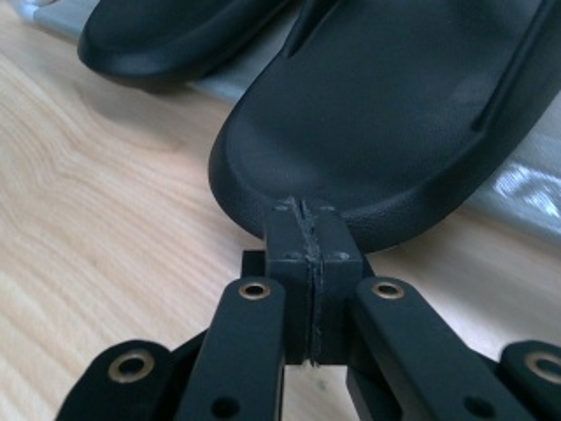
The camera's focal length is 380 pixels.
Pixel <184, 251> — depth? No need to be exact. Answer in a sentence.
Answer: Pixel <184, 251> is at a depth of 0.16 m.
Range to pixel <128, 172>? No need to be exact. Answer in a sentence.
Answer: Pixel <128, 172> is at a depth of 0.18 m.
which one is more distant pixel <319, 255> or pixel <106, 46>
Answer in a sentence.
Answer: Comparing pixel <319, 255> with pixel <106, 46>, the object at greater depth is pixel <106, 46>.
